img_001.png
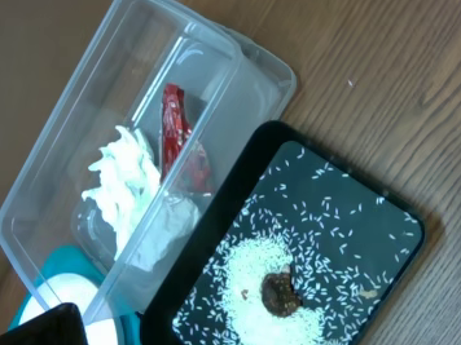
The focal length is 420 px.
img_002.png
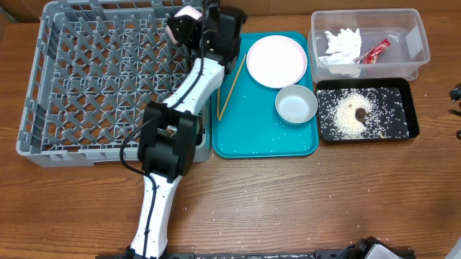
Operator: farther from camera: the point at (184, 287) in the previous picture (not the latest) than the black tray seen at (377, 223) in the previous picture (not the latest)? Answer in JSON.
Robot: {"answer": true}
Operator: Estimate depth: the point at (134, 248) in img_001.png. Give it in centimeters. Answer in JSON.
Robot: {"answer_cm": 38.9}
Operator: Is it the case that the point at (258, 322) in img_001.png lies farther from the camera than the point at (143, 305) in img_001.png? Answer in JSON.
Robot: {"answer": false}
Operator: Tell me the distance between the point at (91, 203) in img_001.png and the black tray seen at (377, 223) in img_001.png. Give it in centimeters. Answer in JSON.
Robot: {"answer_cm": 35.8}
